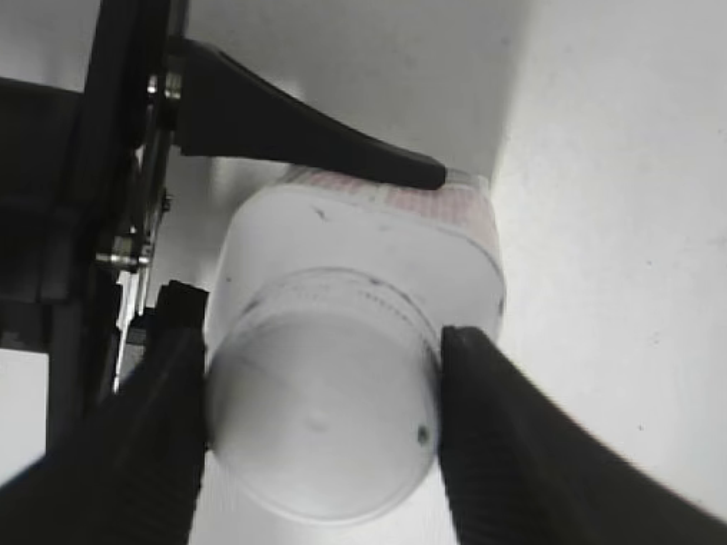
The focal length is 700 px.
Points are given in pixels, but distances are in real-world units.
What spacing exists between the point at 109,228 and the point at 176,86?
3.3 centimetres

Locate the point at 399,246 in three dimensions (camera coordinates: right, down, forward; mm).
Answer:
(6, -5, 124)

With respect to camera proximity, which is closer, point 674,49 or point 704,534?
point 704,534

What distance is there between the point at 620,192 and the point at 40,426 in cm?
23.2

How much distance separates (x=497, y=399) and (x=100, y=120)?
0.320ft

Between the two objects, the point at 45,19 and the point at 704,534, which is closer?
the point at 704,534

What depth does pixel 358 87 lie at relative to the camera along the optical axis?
21.3 cm

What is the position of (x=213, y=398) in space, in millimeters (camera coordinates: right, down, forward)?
(-24, 20, 112)

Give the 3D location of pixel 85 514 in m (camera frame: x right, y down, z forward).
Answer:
(-0.027, 0.023, 0.069)

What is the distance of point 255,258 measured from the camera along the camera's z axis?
0.127 m

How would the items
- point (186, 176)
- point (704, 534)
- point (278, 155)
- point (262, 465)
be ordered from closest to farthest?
point (704, 534) < point (262, 465) < point (278, 155) < point (186, 176)

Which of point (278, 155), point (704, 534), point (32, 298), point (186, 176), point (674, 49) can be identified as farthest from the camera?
point (186, 176)

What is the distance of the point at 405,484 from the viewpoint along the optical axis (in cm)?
11.0

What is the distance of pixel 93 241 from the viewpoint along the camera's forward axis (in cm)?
14.2

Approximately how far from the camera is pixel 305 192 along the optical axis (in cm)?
12.8

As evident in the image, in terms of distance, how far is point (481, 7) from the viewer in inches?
7.90

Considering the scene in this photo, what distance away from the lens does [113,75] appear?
0.463ft

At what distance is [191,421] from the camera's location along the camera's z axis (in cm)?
10.4

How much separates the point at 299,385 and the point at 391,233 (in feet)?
0.107

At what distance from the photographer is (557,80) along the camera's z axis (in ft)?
0.680

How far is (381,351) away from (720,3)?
0.155 m

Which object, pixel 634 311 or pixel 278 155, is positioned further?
pixel 634 311

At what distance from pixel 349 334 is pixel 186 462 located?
3.0 centimetres
